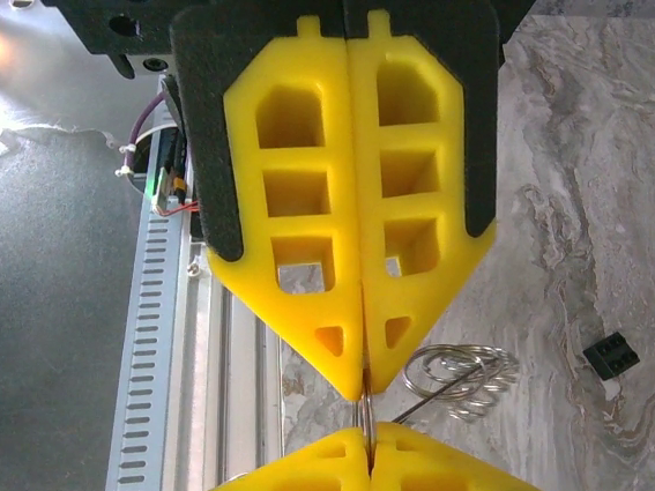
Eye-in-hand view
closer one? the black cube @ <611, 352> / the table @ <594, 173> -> The black cube.
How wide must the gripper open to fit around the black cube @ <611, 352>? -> Approx. 3.7 centimetres.
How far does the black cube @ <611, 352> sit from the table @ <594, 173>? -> Approx. 22.3 centimetres.
